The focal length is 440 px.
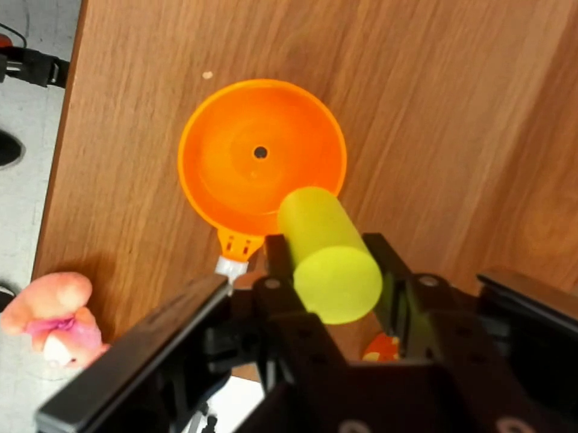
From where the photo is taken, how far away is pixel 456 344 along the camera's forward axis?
9.7 cm

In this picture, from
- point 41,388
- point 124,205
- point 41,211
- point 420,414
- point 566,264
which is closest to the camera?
point 420,414

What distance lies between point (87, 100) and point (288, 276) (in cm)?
17.9

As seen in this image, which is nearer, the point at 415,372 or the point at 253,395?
the point at 415,372

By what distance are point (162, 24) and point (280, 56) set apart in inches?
2.65

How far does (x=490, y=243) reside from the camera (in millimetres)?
297

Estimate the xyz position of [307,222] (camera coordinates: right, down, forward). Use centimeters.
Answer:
(0.7, 0.2, 17.0)

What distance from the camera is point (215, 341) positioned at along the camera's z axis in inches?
4.47

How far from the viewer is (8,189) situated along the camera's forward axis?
1.002 meters

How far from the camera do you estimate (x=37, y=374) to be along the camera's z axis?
117.8 cm

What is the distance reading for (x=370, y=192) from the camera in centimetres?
27.7

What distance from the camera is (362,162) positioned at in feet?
0.890

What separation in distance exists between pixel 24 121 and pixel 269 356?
3.507 ft

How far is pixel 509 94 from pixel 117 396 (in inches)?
10.56

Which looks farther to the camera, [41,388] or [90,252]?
[41,388]

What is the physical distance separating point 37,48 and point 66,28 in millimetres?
74

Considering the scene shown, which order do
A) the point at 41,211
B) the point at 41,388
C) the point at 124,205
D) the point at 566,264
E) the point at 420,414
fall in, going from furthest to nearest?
the point at 41,388, the point at 41,211, the point at 566,264, the point at 124,205, the point at 420,414

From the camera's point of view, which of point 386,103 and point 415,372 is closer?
point 415,372

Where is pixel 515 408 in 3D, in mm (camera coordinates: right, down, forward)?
(37, 32, 77)

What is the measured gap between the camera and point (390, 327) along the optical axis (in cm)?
15.0

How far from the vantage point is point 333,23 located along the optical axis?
0.247 meters

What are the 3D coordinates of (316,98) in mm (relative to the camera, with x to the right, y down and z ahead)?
(16, -68, 257)

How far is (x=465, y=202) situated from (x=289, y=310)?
208 millimetres
